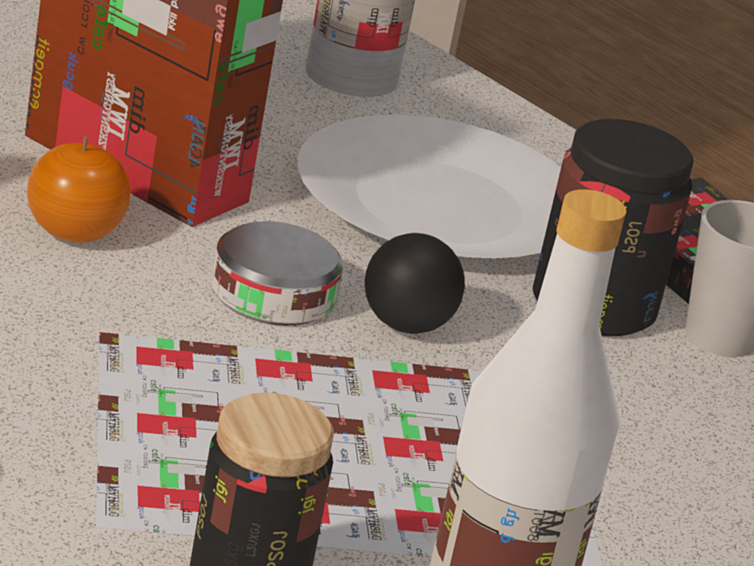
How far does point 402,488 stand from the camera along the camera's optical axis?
1459mm

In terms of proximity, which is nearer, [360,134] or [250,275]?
[250,275]

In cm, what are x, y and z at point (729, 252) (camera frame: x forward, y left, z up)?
(162.0, -23.5, 2.0)

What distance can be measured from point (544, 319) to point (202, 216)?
562mm

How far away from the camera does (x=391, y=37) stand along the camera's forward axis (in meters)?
1.905

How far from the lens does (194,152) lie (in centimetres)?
166.7

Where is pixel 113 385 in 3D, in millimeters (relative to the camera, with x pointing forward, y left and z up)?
(1501, 162, -63)

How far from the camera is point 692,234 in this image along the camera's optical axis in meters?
1.751

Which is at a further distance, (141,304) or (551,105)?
(551,105)

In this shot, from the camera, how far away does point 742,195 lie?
3554mm

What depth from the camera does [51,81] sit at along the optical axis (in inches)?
68.15

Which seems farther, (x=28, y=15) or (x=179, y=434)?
(x=28, y=15)

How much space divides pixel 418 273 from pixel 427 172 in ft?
0.832

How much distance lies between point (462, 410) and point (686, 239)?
28.1 cm

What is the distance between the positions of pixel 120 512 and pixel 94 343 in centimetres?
18.0

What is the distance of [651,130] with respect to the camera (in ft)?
5.438

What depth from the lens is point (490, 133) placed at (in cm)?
186.2
